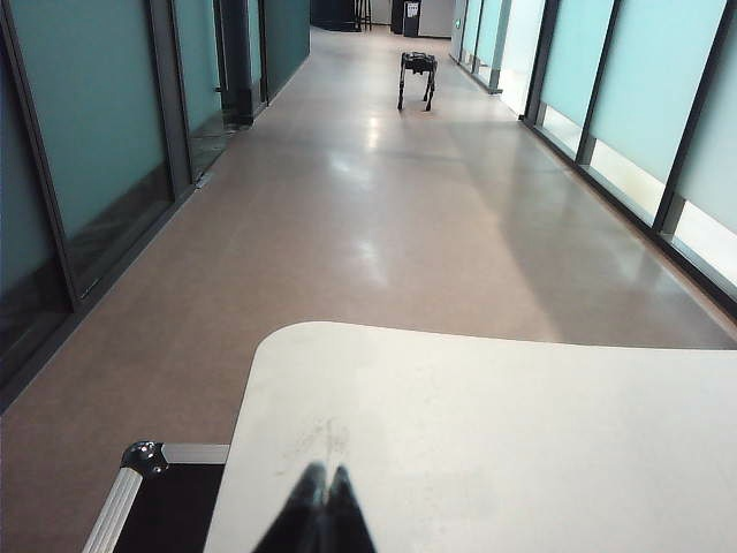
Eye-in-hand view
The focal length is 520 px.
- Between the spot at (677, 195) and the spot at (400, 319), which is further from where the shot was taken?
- The spot at (677, 195)
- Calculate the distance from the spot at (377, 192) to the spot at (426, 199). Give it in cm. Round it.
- Around 28 cm
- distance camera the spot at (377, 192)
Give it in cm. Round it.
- Around 295 cm
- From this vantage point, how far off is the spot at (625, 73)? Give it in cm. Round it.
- Around 292 cm
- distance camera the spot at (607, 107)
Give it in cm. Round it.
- Around 314 cm
